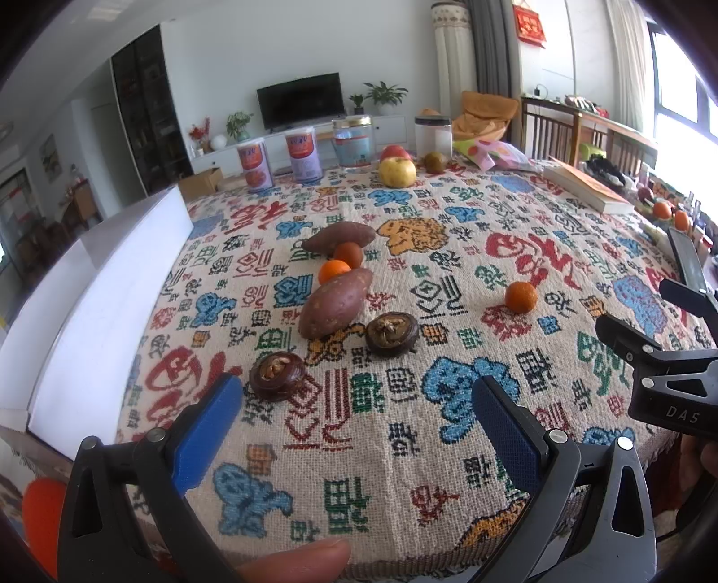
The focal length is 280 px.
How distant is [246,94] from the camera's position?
2.21 meters

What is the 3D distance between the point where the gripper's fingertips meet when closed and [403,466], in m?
0.08

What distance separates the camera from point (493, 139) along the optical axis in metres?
1.57

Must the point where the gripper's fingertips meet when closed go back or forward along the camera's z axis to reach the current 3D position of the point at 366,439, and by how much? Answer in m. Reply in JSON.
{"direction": "forward", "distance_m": 0.035}

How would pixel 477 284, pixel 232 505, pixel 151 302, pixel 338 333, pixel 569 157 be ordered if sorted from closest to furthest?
pixel 232 505 < pixel 338 333 < pixel 477 284 < pixel 151 302 < pixel 569 157

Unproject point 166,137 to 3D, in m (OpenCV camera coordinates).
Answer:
(-2.178, -1.841, 2.247)

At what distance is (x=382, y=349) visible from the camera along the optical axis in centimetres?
20.4

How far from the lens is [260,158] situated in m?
0.53

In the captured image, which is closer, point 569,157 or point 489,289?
point 489,289

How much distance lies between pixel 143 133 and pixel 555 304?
3.87 metres

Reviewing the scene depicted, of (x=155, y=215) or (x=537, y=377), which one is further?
(x=155, y=215)

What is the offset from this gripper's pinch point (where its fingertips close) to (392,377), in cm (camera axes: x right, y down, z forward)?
(2.8, 2.6, 7.1)

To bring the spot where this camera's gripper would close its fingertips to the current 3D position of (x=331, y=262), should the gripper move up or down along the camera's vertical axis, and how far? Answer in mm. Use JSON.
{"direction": "up", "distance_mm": 69}

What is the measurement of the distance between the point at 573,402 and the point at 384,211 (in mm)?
354

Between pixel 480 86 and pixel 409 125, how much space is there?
35.46 inches

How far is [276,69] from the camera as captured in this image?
6.828 ft

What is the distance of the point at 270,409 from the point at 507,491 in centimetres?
17.7

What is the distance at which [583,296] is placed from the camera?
8.91 inches

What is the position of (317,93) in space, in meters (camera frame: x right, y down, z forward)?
(-0.387, -2.100, 2.282)

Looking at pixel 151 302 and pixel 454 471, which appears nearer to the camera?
pixel 454 471

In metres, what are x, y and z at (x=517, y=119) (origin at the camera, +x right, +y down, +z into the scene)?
(1.432, -1.566, 1.761)

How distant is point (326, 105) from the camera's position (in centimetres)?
238.0

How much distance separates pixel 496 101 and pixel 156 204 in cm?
255.4

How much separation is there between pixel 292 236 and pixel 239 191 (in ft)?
1.13

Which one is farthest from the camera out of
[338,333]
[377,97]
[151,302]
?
[377,97]

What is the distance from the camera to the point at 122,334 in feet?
0.75

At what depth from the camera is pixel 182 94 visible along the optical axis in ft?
6.50
